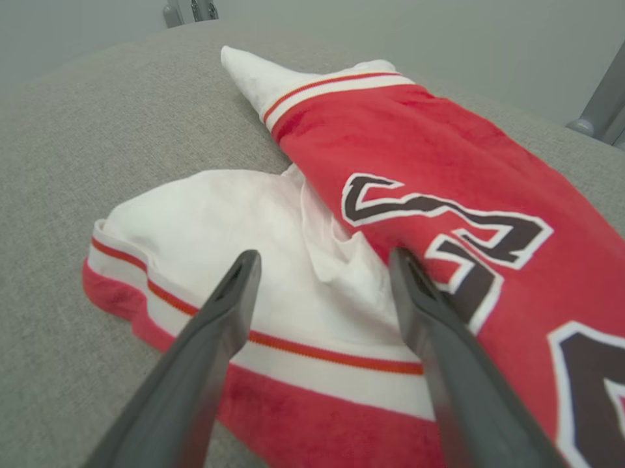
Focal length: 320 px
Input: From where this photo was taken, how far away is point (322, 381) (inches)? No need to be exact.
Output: 4 in
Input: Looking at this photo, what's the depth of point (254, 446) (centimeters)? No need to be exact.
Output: 10 cm
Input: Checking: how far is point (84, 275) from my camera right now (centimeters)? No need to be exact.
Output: 13 cm
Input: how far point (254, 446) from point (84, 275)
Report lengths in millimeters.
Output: 91 mm
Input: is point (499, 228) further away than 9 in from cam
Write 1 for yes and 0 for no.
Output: 0
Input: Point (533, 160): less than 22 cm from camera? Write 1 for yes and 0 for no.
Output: 1
